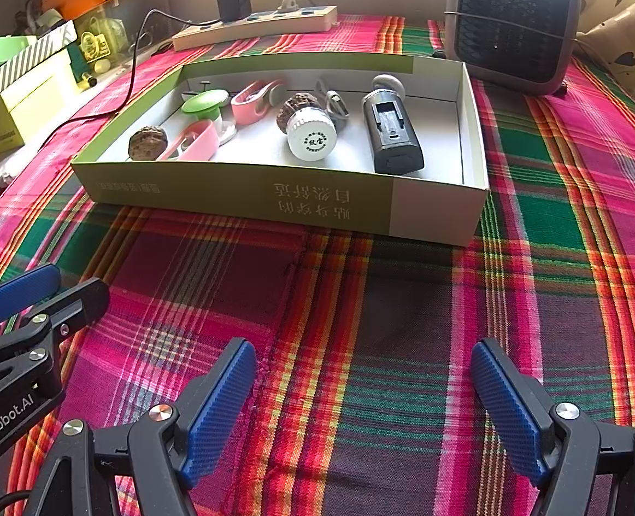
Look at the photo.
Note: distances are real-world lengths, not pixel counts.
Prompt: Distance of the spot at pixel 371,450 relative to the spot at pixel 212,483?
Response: roughly 5.8 cm

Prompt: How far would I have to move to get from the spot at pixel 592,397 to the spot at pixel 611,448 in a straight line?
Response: roughly 6.0 cm

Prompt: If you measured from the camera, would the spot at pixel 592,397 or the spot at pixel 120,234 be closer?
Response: the spot at pixel 592,397

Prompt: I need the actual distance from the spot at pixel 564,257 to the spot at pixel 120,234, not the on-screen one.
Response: roughly 24.3 cm

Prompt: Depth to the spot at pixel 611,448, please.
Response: roughly 4.7 cm

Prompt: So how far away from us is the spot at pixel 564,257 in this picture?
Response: roughly 13.2 cm

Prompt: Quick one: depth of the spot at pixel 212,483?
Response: roughly 9.6 cm

